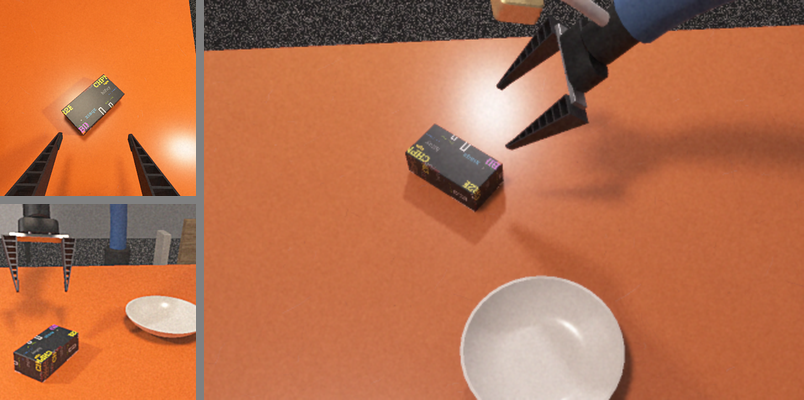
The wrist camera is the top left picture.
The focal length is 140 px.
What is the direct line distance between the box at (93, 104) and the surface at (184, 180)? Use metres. About 0.21 m
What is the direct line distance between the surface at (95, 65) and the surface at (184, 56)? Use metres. About 0.21 m
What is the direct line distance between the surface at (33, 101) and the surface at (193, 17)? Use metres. About 2.12 m
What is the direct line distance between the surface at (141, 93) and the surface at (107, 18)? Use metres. About 0.21 m
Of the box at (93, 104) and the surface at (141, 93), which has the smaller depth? The box at (93, 104)
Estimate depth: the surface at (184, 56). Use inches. About 13 in
